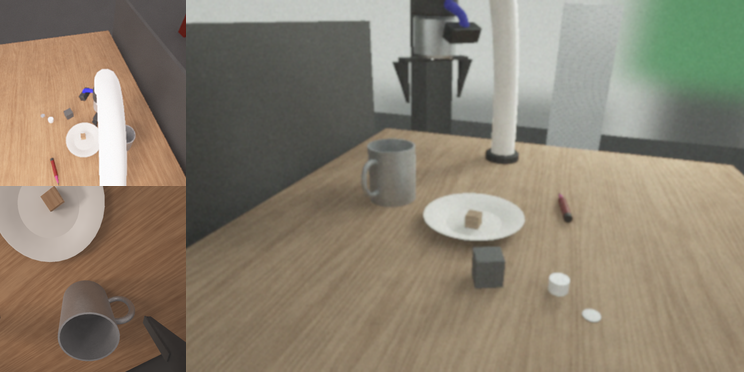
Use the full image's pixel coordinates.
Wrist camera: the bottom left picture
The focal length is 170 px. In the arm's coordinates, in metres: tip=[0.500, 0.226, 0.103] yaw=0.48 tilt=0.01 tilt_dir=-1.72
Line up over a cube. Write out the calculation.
Cube: pixel (52, 198)
Spot straight below the gripper: (74, 248)
Error right in the image ≈ -0.035 m
Error up in the image ≈ 0.077 m
Image right, in the arm's axes = (cos(yaw), sin(yaw)) = (cos(0.48), sin(0.48)) = (0.887, 0.462)
Image up, in the arm's axes = (-sin(yaw), cos(yaw)) = (-0.462, 0.887)
Move = error right × image right + error up × image up = -0.035 × (0.887, 0.462) + 0.077 × (-0.462, 0.887) = (-0.067, 0.052) m
Target = tip + move = (0.500, 0.226) + (-0.067, 0.052) = (0.433, 0.278) m
Distance to move = √((-0.067)² + 0.052²) = 0.085 m
Lined up to begin with (within 0.02 m)? 0.085 ≥ 0.02, so no
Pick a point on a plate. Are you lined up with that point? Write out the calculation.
Plate: pixel (44, 226)
Spot straight below the gripper: (74, 248)
Error right in the image ≈ -0.053 m
Error up in the image ≈ 0.035 m
Image right, in the arm's axes = (cos(yaw), sin(yaw)) = (cos(0.48), sin(0.48)) = (0.887, 0.462)
Image up, in the arm's axes = (-sin(yaw), cos(yaw)) = (-0.462, 0.887)
Move = error right × image right + error up × image up = -0.053 × (0.887, 0.462) + 0.035 × (-0.462, 0.887) = (-0.063, 0.007) m
Target = tip + move = (0.500, 0.226) + (-0.063, 0.007) = (0.437, 0.233) m
Distance to move = √((-0.063)² + 0.007²) = 0.063 m
Lined up (within 0.02 m)? 0.063 ≥ 0.02, so no
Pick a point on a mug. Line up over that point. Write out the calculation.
Mug: pixel (89, 328)
Spot straight below the gripper: (74, 248)
Error right in the image ≈ 0.036 m
Error up in the image ≈ -0.154 m
Image right, in the arm's axes = (cos(yaw), sin(yaw)) = (cos(0.48), sin(0.48)) = (0.887, 0.462)
Image up, in the arm's axes = (-sin(yaw), cos(yaw)) = (-0.462, 0.887)
Move = error right × image right + error up × image up = 0.036 × (0.887, 0.462) + (-0.154) × (-0.462, 0.887) = (0.103, -0.120) m
Target = tip + move = (0.500, 0.226) + (0.103, -0.120) = (0.603, 0.106) m
Distance to move = √(0.103² + (-0.120)²) = 0.158 m
Lined up to begin with (within 0.02 m)? 0.158 ≥ 0.02, so no
